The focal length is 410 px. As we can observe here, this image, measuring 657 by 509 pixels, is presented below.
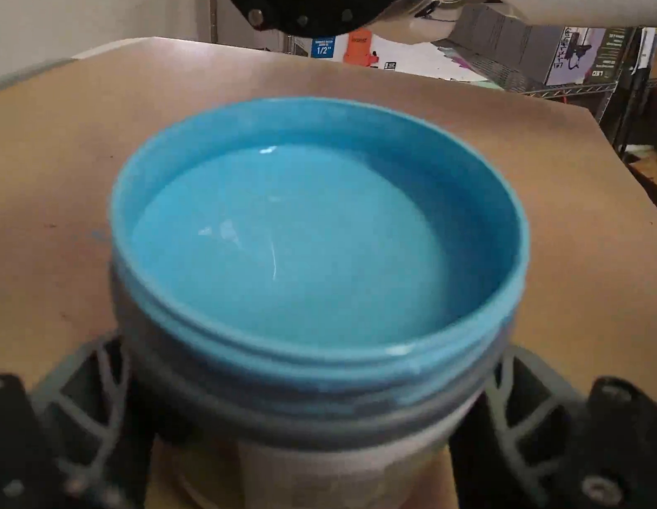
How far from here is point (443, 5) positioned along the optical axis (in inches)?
8.33

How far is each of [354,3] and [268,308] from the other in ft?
0.378

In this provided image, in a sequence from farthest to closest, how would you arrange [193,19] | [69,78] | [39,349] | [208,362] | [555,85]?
[555,85]
[193,19]
[69,78]
[39,349]
[208,362]

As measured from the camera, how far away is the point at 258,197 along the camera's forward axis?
87 millimetres

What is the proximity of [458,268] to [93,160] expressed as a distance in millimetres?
201

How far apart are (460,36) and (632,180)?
121.1 cm

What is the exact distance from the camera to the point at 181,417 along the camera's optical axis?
6.6cm

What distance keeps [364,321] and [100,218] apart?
145 mm

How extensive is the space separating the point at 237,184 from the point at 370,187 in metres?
0.030

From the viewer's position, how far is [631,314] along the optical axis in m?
0.161

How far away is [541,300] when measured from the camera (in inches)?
6.39

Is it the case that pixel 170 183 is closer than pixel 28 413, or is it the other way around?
pixel 28 413

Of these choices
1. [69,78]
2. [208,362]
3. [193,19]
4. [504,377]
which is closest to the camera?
[208,362]

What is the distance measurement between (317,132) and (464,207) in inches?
1.59

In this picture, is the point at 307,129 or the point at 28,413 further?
the point at 307,129

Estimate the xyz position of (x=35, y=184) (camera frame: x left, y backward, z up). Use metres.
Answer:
(0.144, -0.179, 0.033)

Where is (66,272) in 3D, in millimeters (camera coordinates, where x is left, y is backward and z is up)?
(98, -142, -8)

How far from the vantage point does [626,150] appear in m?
1.530

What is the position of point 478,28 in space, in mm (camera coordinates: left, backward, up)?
(-477, -1170, 697)

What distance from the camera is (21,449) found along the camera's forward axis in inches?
2.15

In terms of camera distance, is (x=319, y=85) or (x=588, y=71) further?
(x=588, y=71)

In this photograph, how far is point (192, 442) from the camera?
70 millimetres

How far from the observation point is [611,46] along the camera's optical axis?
3.508 feet
